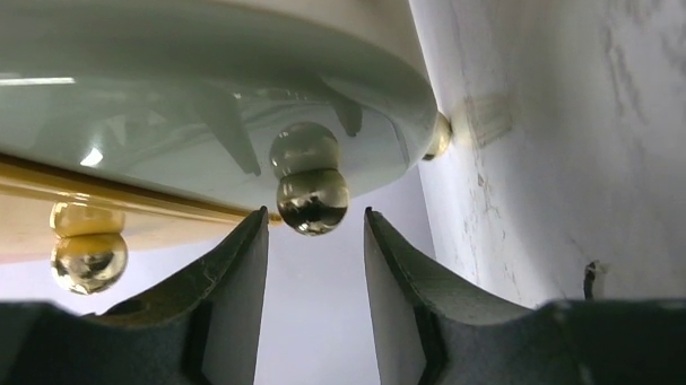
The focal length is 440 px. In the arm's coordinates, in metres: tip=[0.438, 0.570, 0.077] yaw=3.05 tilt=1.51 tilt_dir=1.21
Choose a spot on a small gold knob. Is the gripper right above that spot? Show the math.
Small gold knob: at (87, 262)
Going straight down, the gripper lands at: (316, 217)
Offset right in the image ≈ -0.007 m
Offset up in the image ≈ 0.011 m, after correcting for the viewing angle (in raw pixels, the point is below the landing spot)
Image right, in the arm's axes = (cos(yaw), sin(yaw)) = (cos(3.05), sin(3.05)) = (-0.996, 0.091)
Image up, in the arm's axes = (-sin(yaw), cos(yaw)) = (-0.091, -0.996)
Move = offset right × image right + offset up × image up = -0.007 × (-0.996, 0.091) + 0.011 × (-0.091, -0.996) = (0.006, -0.012) m
New position = tip + move = (0.438, 0.570) + (0.006, -0.012) = (0.444, 0.558) m
Length of the move = √(0.006² + (-0.012)²) = 0.013 m
Lined up (within 0.02 m)? 0.013 < 0.02, so yes
